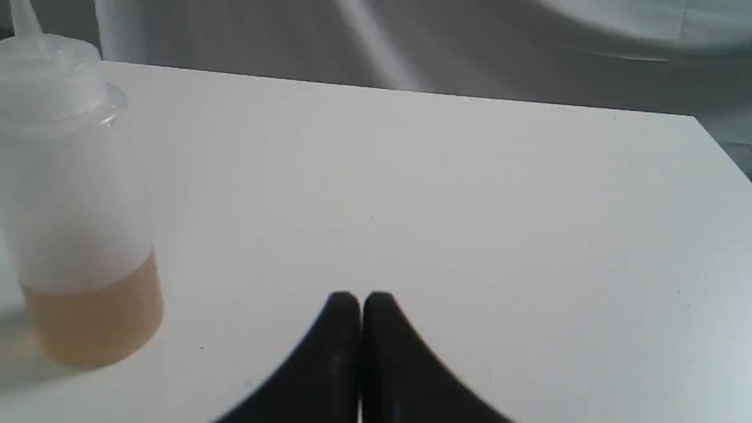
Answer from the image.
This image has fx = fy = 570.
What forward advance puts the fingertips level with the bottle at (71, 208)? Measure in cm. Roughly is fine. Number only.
15
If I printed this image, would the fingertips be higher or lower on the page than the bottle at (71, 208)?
lower
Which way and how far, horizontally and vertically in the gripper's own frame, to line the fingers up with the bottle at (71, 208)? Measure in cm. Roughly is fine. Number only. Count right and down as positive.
-13, 3
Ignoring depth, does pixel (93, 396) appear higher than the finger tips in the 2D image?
no
